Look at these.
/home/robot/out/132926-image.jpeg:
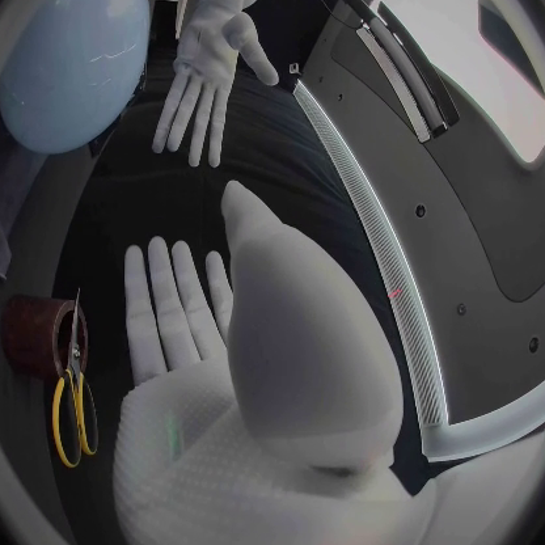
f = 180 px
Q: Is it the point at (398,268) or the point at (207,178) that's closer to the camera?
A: The point at (207,178).
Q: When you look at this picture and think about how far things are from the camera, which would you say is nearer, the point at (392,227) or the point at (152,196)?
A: The point at (152,196).
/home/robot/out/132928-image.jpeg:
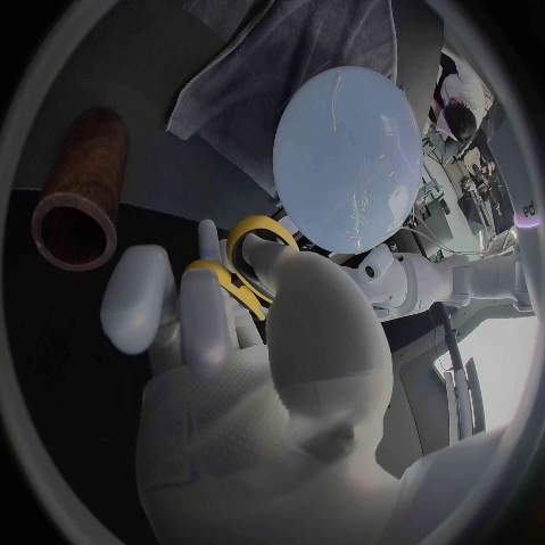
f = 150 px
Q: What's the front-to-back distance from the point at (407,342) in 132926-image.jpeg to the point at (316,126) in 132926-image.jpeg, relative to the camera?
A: 68.6 centimetres.
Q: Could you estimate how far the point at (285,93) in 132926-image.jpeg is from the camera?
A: 177.7 centimetres.
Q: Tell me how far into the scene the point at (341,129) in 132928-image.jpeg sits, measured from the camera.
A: 8.9 centimetres.
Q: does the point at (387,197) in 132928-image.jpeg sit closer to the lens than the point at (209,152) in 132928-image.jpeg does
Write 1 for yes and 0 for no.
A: 1
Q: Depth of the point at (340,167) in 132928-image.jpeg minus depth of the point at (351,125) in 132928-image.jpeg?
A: 2.1 centimetres.
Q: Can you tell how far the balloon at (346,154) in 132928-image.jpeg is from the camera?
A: 9.7 centimetres.
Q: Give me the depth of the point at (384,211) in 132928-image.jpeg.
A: 11.1 centimetres.
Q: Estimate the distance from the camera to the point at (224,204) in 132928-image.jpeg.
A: 28.1 centimetres.
